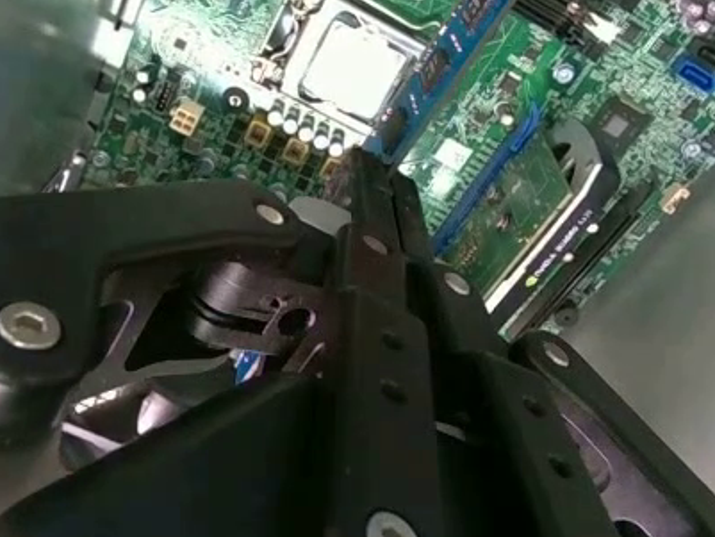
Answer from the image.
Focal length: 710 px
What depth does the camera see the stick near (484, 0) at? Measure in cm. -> 17 cm
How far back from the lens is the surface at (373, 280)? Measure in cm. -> 12 cm
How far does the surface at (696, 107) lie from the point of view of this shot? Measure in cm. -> 30 cm
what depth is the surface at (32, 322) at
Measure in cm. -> 7 cm
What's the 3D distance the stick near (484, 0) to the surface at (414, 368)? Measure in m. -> 0.11 m
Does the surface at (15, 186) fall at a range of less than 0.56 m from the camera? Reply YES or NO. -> YES
